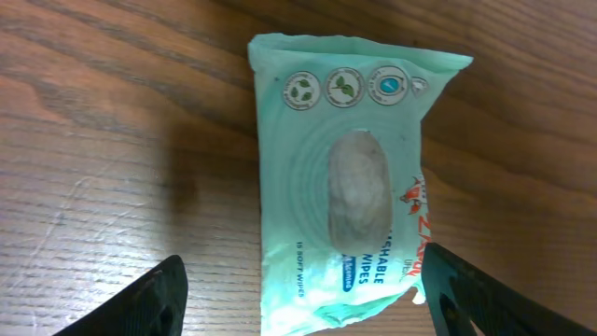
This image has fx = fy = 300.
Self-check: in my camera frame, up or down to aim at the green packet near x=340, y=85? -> up
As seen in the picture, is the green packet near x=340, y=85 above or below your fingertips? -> above
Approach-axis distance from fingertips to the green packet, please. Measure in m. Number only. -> 0.038
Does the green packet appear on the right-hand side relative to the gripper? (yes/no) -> yes
